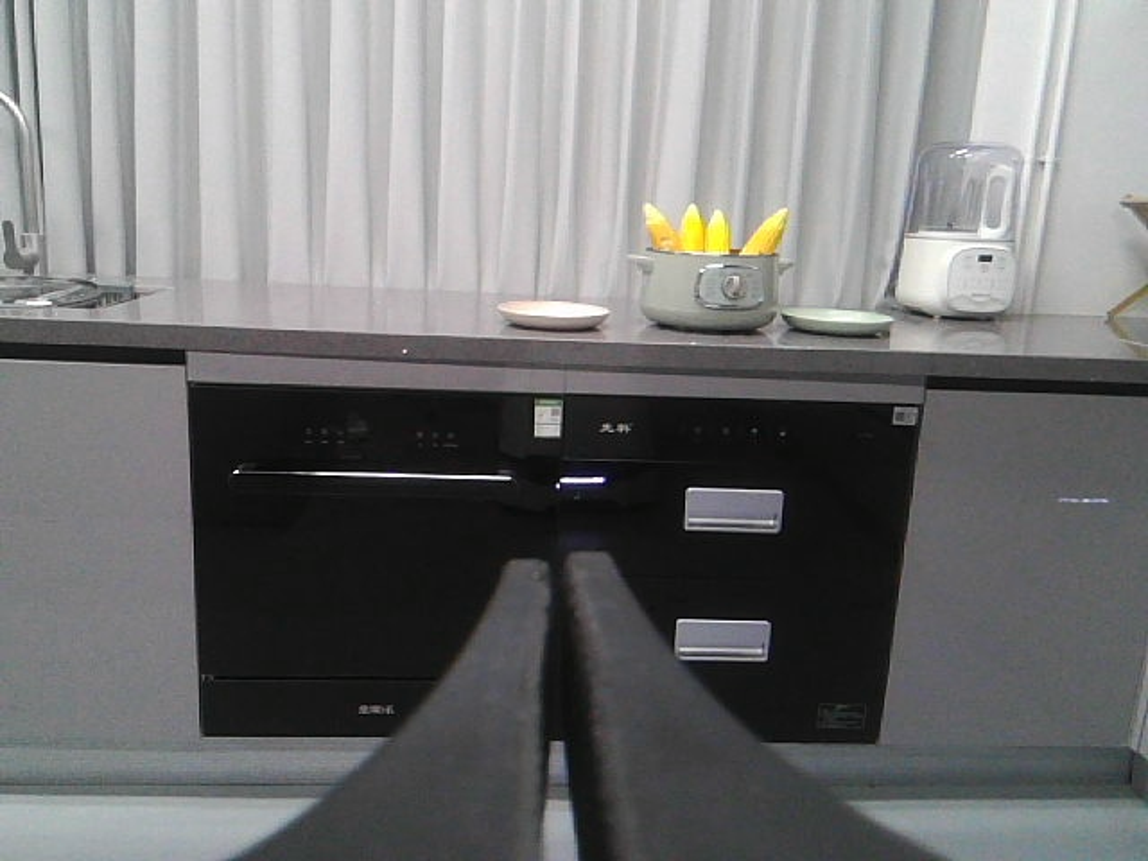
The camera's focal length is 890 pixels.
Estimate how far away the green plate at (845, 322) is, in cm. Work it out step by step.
True size ≈ 17.5 cm
Opposite edges: (784, 319), (889, 325)
Size in the image = √((889 − 784)² + (325 − 319)²) = 105 px
Distance from the camera = focal length × true size / size in the image = 890 × 17.5 / 105 = 148.3 cm
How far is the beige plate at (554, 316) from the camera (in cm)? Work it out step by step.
True size ≈ 17.5 cm
Opposite edges: (499, 313), (604, 319)
Size in the image = √((604 − 499)² + (319 − 313)²) = 105 px
Distance from the camera = focal length × true size / size in the image = 890 × 17.5 / 105 = 148.3 cm
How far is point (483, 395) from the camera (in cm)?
139.6
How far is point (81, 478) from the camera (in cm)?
137.1
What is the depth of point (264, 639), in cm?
144.9
